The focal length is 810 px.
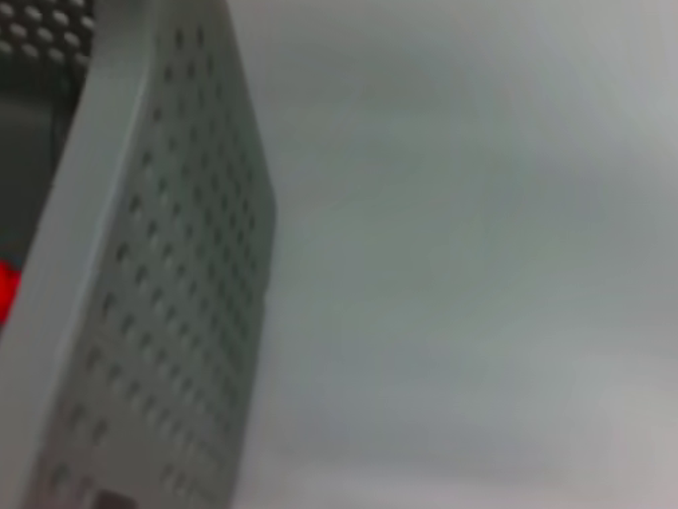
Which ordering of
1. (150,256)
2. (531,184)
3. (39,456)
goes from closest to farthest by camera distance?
(39,456), (150,256), (531,184)

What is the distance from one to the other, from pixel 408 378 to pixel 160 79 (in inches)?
6.02

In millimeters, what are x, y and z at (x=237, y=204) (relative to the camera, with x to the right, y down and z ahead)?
(-27, -13, 217)

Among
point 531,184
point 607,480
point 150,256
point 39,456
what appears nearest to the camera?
point 39,456

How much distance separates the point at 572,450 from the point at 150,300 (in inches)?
5.90

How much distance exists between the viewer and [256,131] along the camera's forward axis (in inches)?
9.11

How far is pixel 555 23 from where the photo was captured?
0.317 m

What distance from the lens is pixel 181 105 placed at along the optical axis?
16.3cm

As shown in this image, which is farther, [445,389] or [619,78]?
[619,78]

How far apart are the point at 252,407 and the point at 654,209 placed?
151 mm

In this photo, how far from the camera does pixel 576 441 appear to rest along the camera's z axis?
0.249 metres

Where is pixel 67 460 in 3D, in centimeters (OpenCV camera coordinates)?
(-4.1, 3.2, 12.7)

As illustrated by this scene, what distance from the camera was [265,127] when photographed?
1.011ft

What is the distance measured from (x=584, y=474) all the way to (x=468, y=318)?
6.0cm

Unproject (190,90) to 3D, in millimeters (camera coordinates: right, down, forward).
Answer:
(-30, -34, 168)

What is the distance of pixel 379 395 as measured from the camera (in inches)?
10.27

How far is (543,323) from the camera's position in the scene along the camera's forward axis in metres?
0.266

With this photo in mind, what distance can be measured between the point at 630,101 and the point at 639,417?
0.117 metres

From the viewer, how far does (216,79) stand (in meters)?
0.188

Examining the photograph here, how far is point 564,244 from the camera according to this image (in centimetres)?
27.7

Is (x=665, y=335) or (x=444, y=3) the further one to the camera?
(x=444, y=3)

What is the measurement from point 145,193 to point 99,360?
3.2 centimetres

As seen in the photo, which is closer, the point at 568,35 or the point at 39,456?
the point at 39,456
